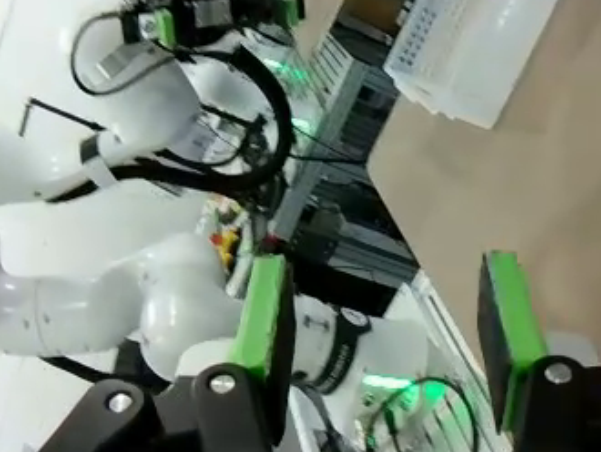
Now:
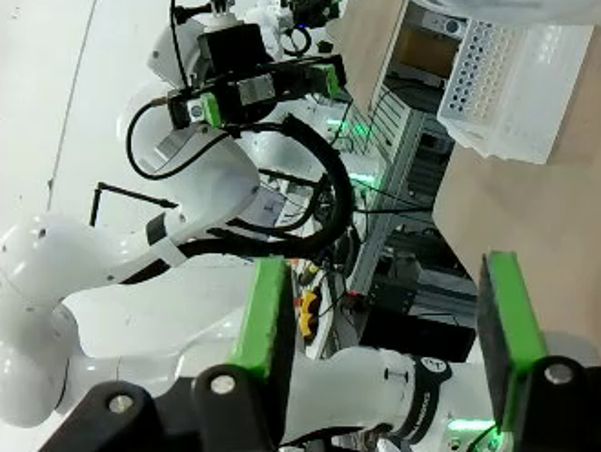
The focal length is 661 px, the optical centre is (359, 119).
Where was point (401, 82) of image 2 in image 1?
[346, 32]
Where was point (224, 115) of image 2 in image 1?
[177, 35]
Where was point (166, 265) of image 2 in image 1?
[95, 186]
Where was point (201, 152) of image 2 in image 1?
[144, 73]
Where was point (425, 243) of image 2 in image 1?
[349, 196]
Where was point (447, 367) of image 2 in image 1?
[367, 321]
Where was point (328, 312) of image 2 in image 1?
[248, 254]
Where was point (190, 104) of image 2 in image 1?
[143, 19]
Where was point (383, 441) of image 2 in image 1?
[293, 389]
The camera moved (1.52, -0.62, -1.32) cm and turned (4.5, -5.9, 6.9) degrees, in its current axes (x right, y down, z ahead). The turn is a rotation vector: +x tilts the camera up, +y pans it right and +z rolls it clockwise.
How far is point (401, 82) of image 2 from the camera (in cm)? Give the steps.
Match in image 1: (346, 32)
Lens distortion: small
Without the rotation = (346, 32) rotated by (-4.5, 5.9, -6.9) degrees = (407, 82)
Disparity in x = 407 - 401 = 6 px, too small to triangulate
Depth by eye ≈ 224.4 cm
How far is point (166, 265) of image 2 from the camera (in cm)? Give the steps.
Match in image 1: (95, 186)
Lens distortion: too large to triangulate
Depth by eye ≈ 74.3 cm
